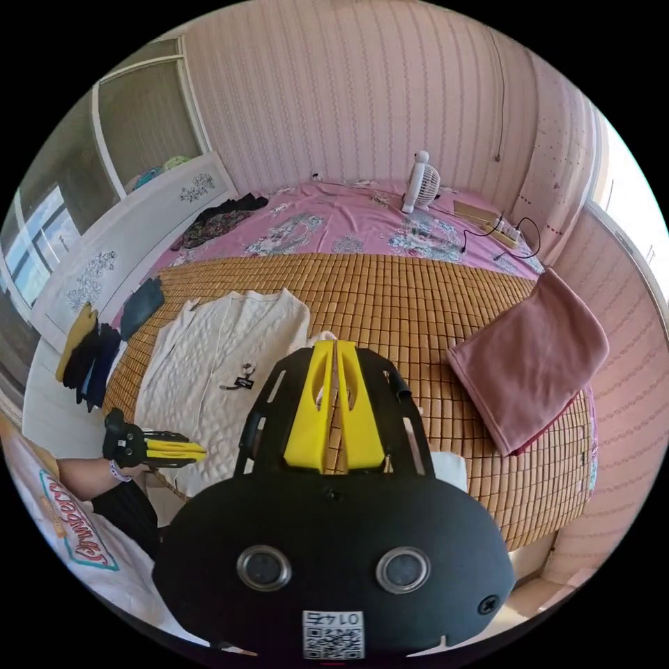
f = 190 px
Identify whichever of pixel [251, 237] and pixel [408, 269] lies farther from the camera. pixel [251, 237]
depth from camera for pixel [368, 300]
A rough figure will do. 50 cm
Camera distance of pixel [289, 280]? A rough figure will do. 59 cm
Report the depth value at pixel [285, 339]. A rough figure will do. 47 cm
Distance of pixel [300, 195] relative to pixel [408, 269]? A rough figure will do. 104 cm
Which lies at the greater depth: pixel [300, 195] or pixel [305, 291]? pixel [300, 195]
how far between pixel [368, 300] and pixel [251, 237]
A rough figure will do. 71 cm
